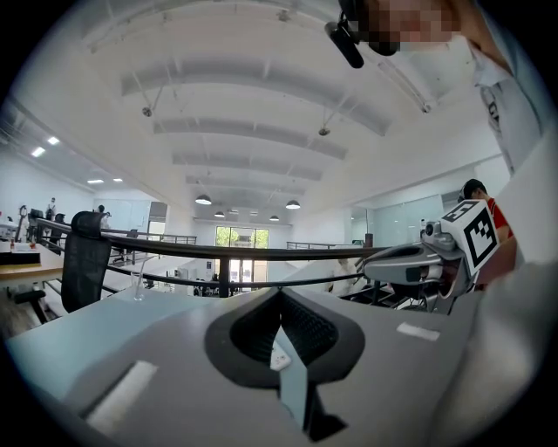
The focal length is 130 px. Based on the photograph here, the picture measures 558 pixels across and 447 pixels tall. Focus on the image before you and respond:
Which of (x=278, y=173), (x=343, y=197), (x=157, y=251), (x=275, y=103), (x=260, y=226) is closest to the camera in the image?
(x=157, y=251)

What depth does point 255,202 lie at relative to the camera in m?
6.954

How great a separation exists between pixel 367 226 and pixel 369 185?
6.082 ft

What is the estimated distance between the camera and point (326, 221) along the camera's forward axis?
4.933 metres

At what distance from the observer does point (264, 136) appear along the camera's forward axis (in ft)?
10.260

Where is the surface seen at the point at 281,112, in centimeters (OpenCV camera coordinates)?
(8.8, -247.4, 243.7)

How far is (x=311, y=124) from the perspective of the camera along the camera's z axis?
2710 mm

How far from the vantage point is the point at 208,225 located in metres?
6.491

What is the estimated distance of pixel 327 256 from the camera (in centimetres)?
93.6

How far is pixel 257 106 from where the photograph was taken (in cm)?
227.5

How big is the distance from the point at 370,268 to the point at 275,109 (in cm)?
338.6

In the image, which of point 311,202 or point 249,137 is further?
point 311,202

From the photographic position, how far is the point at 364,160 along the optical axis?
3174mm

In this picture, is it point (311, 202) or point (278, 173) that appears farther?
point (311, 202)

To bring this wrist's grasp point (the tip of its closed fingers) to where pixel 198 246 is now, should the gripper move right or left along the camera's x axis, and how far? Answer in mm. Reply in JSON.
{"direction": "left", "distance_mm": 488}

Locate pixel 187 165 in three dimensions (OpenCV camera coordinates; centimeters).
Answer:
(-325.0, -207.8, 402.5)

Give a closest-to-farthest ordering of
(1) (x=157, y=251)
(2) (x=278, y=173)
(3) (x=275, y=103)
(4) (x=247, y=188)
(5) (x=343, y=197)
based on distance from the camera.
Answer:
(1) (x=157, y=251) < (3) (x=275, y=103) < (5) (x=343, y=197) < (2) (x=278, y=173) < (4) (x=247, y=188)

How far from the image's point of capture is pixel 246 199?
6750mm

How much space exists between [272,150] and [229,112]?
1.706 metres

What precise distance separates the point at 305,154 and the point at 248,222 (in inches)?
171.33

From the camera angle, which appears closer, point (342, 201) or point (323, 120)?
point (323, 120)

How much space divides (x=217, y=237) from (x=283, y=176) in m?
4.483

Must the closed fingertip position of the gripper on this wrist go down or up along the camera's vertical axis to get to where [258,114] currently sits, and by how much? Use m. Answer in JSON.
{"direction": "up", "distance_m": 2.552}

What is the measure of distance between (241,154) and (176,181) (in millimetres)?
2980

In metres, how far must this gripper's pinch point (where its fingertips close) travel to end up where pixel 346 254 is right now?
1.052

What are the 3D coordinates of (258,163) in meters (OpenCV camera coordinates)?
(-0.679, -2.130, 4.495)

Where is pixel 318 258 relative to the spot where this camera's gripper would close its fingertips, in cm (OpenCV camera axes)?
(29.9, 21.7, 82.1)
